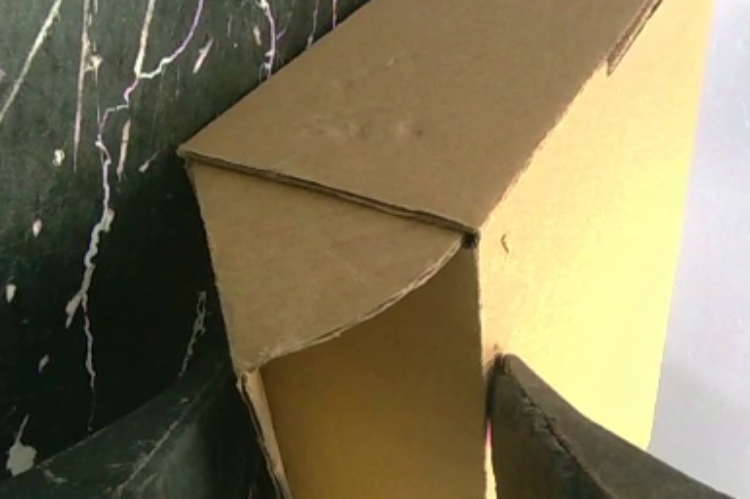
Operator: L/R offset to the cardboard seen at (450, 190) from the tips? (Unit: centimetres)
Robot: Should be 1.4 centimetres right.
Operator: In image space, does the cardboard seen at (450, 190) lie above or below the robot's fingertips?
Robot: The cardboard seen at (450, 190) appears above the robot's fingertips in the image.
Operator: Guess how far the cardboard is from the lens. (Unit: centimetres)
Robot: The camera is 11.9 centimetres from the cardboard.
